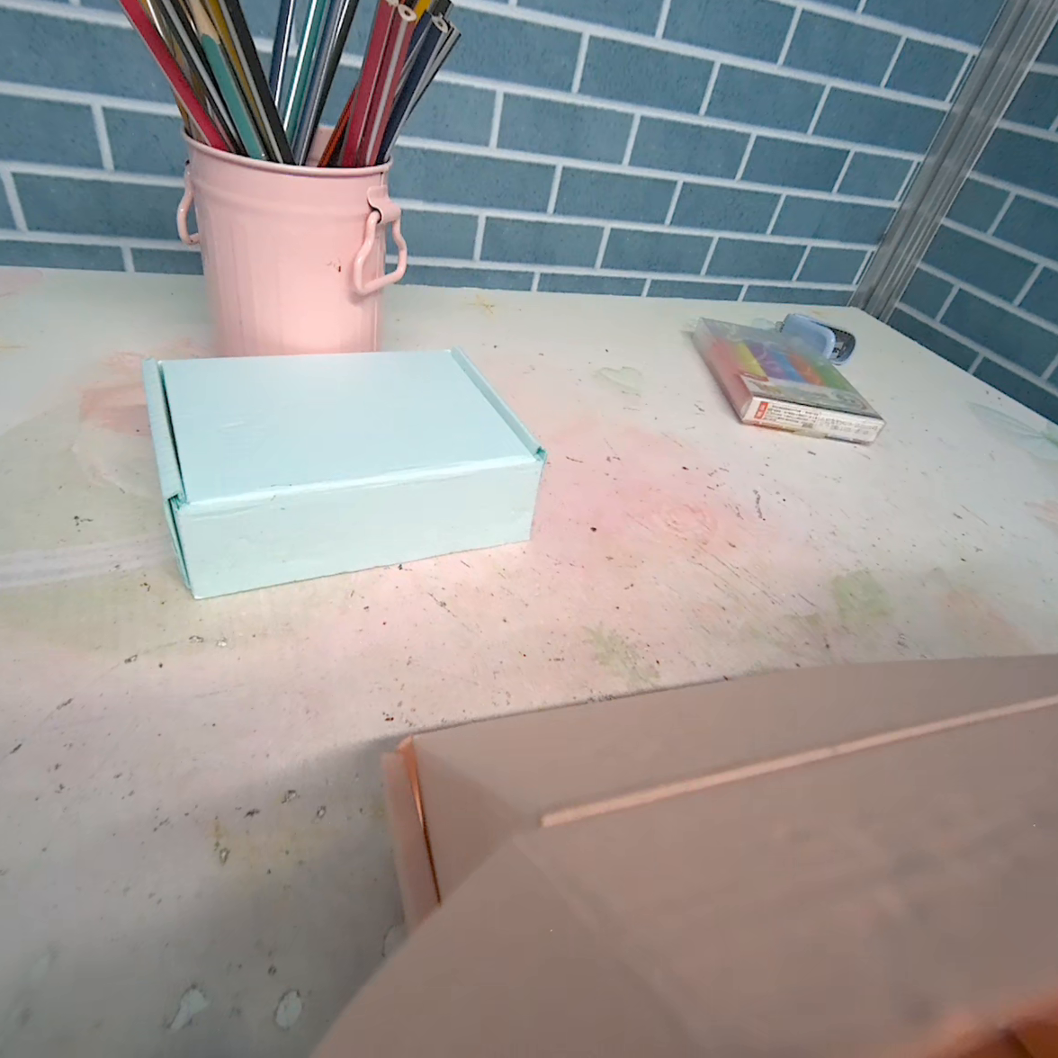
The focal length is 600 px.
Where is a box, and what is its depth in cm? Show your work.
Pixel: (332, 463)
Edge pixels: (161, 481), (517, 418)
Size in the image = √((517 - 161)² + (481 - 418)²) = 362 px
Physical size ≈ 15.4 cm
Depth = focal length × physical size / size in the image = 600 × 15.4 / 362 = 25.5 cm
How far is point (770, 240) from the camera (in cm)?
65.1
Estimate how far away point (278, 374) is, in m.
0.281
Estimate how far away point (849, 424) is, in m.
0.424
